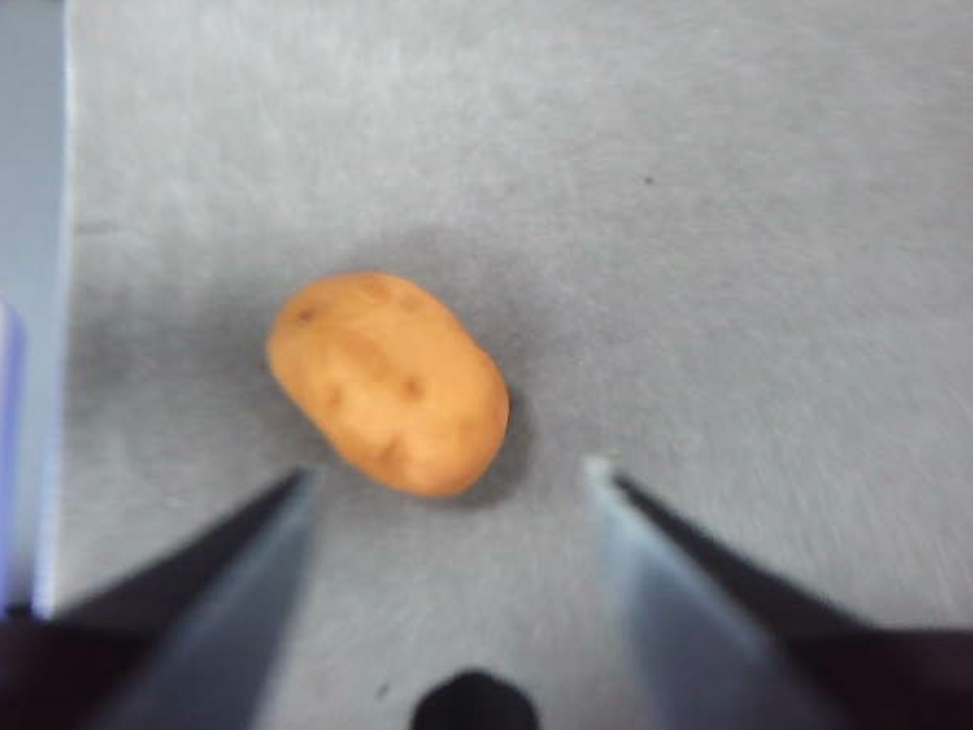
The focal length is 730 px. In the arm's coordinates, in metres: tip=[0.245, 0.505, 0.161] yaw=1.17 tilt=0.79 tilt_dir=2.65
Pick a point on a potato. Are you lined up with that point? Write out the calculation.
Potato: pixel (390, 382)
Going straight down, the gripper lands at: (426, 571)
Gap right in the picture: about -0.014 m
Gap up in the picture: about 0.049 m
Picture right, in the arm's axes = (cos(yaw), sin(yaw)) = (cos(1.17), sin(1.17)) = (0.390, 0.921)
Picture up, in the arm's axes = (-sin(yaw), cos(yaw)) = (-0.921, 0.390)
Move = gap right * picture right + gap up * picture up = -0.014 * (0.390, 0.921) + 0.049 * (-0.921, 0.390) = (-0.051, 0.006) m
Target = tip + move = (0.245, 0.505) + (-0.051, 0.006) = (0.194, 0.511) m
Length of the move = sqrt((-0.051)^2 + 0.006^2) = 0.051 m
Lined up (within 0.02 m)? 0.051 >= 0.02, so no
